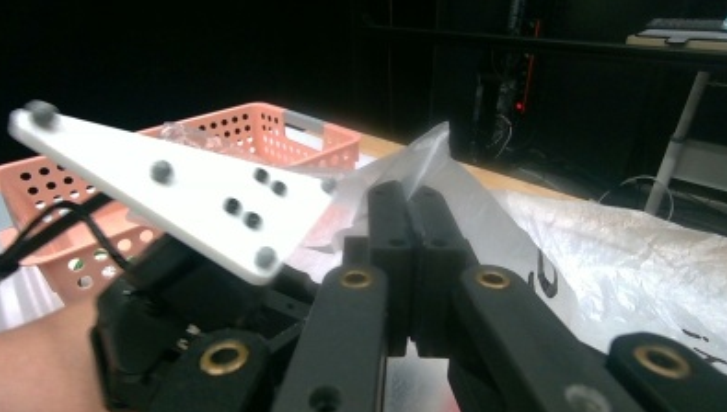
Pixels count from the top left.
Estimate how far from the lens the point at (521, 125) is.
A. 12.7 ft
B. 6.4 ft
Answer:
B
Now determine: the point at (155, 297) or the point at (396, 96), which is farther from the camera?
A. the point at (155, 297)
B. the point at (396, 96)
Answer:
B
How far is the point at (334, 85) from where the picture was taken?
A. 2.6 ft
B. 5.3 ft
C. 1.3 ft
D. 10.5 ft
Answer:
B
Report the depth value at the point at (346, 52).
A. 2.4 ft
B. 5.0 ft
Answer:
B
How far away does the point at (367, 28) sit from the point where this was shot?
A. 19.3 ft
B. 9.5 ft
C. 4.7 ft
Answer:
C
